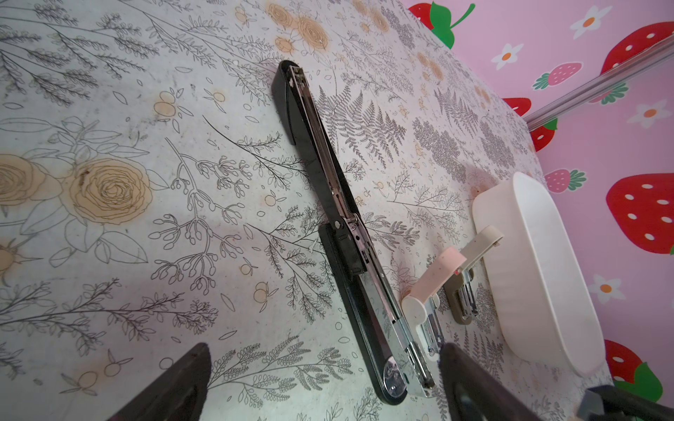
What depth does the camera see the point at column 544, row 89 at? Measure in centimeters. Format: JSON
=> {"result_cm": 66.4}
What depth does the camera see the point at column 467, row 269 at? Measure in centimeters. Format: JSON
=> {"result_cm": 27.1}
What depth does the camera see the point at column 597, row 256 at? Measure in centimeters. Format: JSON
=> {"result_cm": 58.6}
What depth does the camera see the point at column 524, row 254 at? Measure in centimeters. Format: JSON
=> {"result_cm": 29.1}
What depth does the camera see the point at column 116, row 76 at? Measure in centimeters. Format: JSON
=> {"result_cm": 15.8}
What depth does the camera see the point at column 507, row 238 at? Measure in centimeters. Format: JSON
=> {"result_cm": 31.2}
